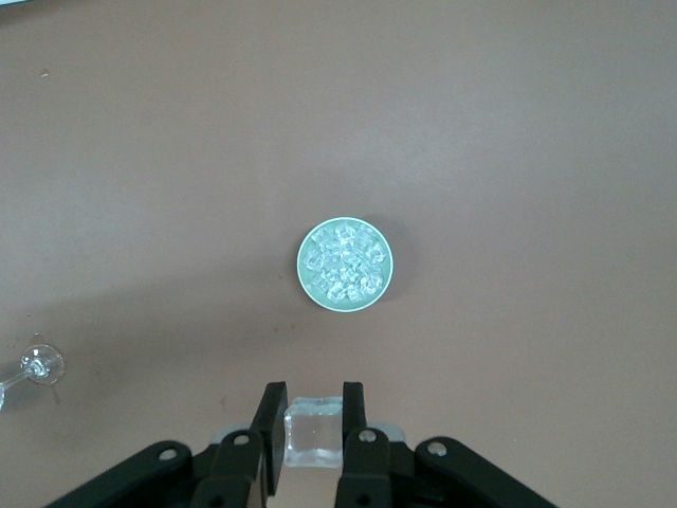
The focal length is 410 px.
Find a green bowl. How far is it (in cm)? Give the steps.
Location: (318, 296)
Edges: (297, 264), (392, 264)
Apparent span = 392 - 297 = 95 px
Physical span: about 13.6 cm
Depth = focal length * physical span / apparent span = 410 * 13.6 / 95 = 58.7 cm
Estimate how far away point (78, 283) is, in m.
0.644
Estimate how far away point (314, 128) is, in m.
0.600
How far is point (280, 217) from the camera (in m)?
0.620
